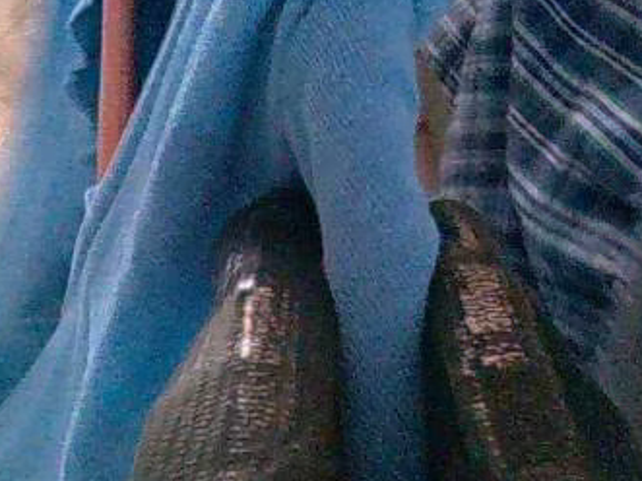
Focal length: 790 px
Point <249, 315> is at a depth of 66 millimetres.
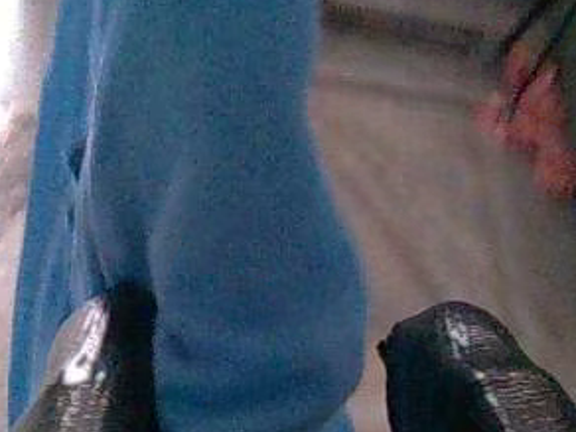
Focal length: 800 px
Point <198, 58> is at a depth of 68 millimetres.
